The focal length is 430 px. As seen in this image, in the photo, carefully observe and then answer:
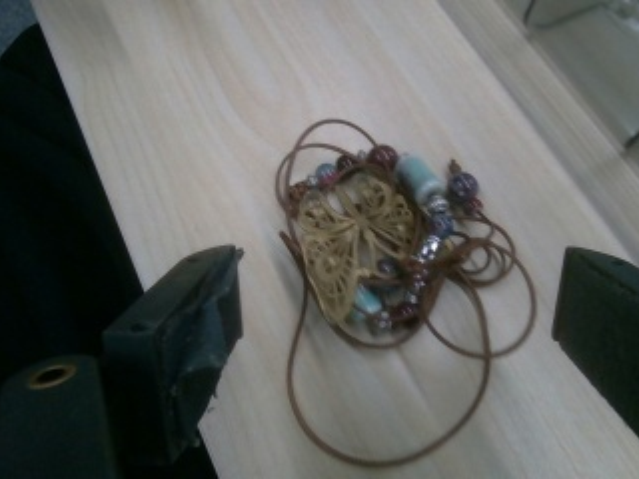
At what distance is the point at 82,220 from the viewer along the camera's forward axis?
160 mm

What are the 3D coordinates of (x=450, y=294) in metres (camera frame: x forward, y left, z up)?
(0.128, -0.040, -0.017)

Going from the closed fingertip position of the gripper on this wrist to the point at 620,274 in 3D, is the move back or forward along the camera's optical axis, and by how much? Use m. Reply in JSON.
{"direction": "back", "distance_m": 0.037}

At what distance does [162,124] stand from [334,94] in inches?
2.36

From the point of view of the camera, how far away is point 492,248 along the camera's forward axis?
132 mm

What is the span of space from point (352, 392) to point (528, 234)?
74 mm

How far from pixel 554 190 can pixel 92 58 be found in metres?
0.168

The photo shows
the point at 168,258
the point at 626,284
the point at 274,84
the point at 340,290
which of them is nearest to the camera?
the point at 626,284

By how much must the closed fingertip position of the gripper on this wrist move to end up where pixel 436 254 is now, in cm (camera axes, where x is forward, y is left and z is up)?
(0.9, -1.4, 0.4)

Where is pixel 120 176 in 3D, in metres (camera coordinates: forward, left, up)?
(0.146, 0.064, 0.020)

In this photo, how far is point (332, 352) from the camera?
0.408 ft

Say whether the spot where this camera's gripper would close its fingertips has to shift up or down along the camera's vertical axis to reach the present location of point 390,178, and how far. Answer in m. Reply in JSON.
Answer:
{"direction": "up", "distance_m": 0.027}

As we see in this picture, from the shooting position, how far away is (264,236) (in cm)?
13.7

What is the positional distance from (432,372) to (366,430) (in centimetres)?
2.4

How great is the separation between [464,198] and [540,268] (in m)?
0.032

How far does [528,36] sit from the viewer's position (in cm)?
16.0

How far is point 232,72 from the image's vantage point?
0.521 feet

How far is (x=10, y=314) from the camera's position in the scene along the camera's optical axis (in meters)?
0.156

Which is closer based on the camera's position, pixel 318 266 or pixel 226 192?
pixel 318 266

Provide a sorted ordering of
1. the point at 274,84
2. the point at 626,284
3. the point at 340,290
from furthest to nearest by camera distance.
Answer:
the point at 274,84
the point at 340,290
the point at 626,284

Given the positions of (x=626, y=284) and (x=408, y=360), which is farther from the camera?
(x=408, y=360)

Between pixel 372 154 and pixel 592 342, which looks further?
pixel 372 154

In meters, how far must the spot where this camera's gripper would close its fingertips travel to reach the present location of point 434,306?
0.024

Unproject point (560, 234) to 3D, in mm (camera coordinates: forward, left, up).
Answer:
(133, -78, 2)

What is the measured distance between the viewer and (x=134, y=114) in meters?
0.154

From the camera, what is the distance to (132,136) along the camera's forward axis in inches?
5.93

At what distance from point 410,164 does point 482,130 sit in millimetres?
39
